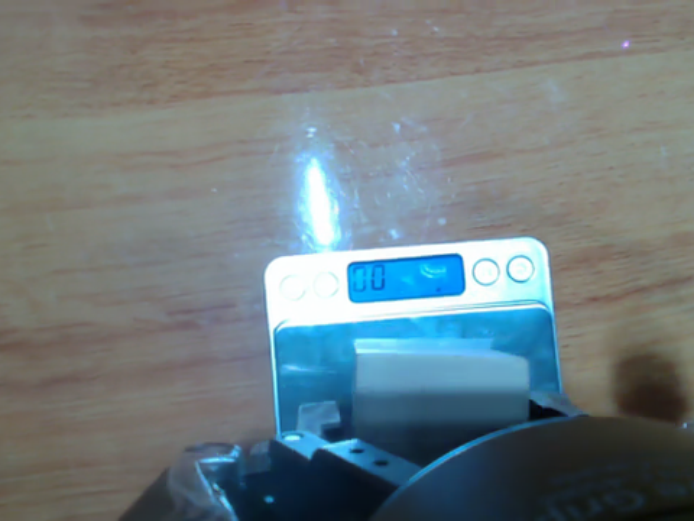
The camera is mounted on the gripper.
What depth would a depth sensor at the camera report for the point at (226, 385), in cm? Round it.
26 centimeters
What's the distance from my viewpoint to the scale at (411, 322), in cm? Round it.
25 centimeters
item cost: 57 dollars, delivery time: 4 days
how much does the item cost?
the item costs 57 dollars.
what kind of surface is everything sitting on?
it's a light brown wood-grain surface.
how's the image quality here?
a bit blurry, with bright glare
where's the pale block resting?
on the digital scale
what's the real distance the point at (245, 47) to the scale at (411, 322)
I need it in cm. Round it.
13 centimeters
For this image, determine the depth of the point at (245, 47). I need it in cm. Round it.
27 centimeters
